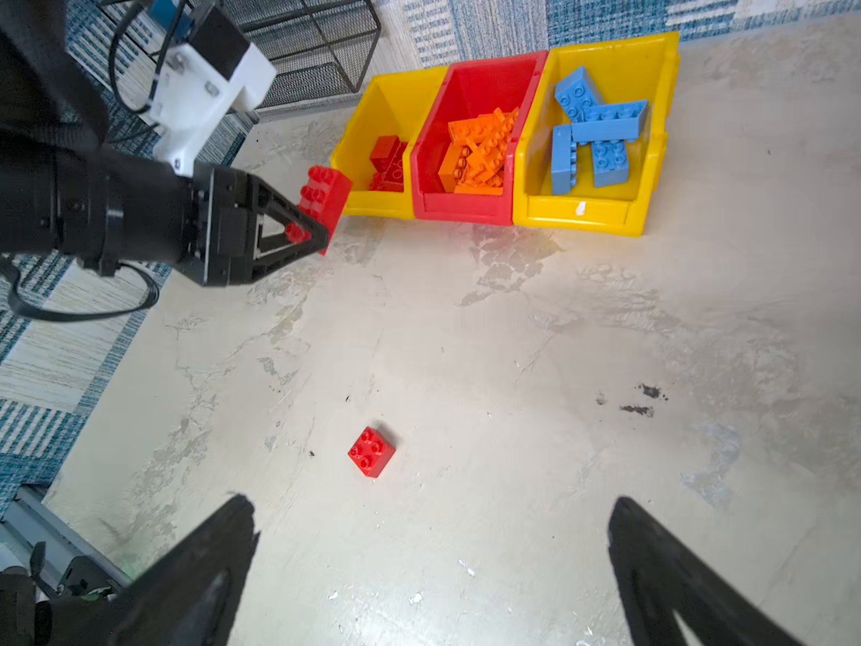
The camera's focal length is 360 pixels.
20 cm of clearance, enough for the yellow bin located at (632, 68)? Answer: yes
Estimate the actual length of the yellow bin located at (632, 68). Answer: 18.2 cm
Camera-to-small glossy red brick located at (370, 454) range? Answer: 34.5 cm
